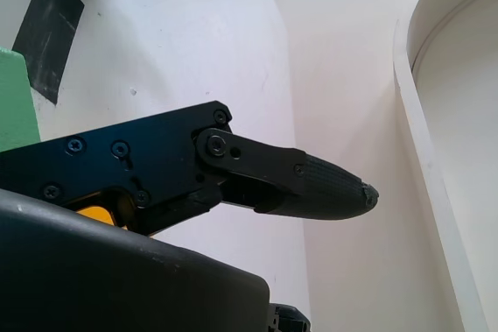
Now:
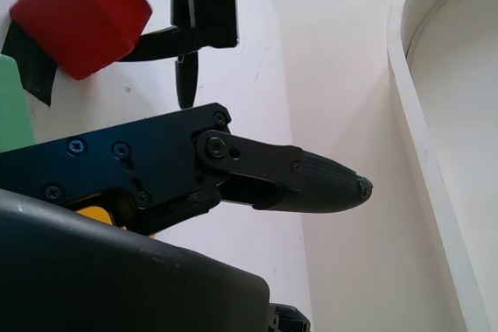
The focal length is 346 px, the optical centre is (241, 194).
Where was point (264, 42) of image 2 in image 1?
[271, 52]
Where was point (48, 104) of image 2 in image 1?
[54, 103]
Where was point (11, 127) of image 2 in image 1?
[17, 121]
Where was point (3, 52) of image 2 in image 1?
[13, 48]
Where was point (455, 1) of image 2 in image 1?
[462, 17]
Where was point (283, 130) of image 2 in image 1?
[287, 139]
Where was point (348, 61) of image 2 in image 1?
[354, 73]
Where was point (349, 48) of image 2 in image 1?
[356, 60]
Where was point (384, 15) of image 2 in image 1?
[391, 29]
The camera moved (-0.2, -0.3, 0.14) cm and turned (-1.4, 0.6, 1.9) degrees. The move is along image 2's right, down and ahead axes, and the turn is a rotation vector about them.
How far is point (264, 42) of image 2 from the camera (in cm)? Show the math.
In image 1: (271, 52)
Lens distortion: small
Without the rotation = (271, 52) rotated by (1.4, -0.6, -1.9) degrees = (263, 41)
Disparity in x = 263 - 264 = -1 px, too small to triangulate
Estimated depth ≈ 72.0 cm
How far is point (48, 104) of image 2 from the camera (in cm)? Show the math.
In image 1: (54, 103)
Lens distortion: small
Without the rotation = (54, 103) rotated by (1.4, -0.6, -1.9) degrees = (45, 100)
Disparity in y = 100 - 104 = -4 px, too small to triangulate
Estimated depth ≈ 18.6 cm
